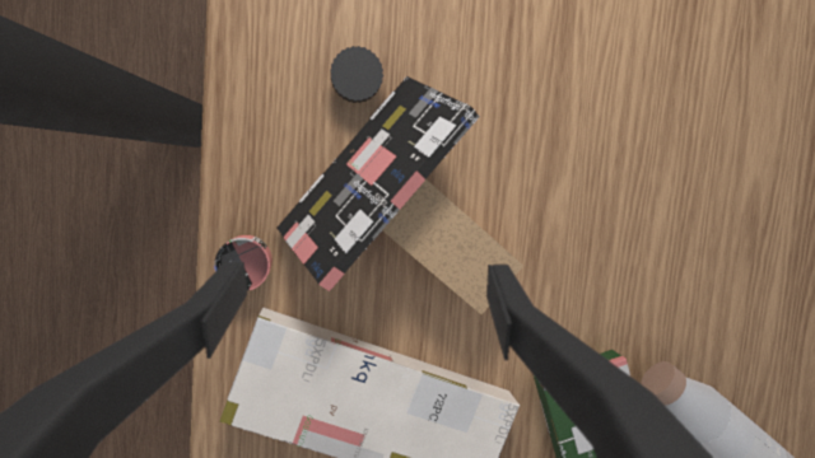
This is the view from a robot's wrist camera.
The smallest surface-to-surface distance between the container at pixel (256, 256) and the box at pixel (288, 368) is 2 centimeters.
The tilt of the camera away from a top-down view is 9°.
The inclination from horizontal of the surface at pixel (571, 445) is 0°.
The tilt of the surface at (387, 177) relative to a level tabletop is 58°.
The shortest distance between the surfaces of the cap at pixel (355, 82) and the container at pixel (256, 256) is 11 centimeters.
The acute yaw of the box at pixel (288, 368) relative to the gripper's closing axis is 21°.
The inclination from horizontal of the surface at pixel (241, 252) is 0°.
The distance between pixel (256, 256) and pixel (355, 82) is 14 centimeters.
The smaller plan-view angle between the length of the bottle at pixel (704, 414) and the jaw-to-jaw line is 39°.
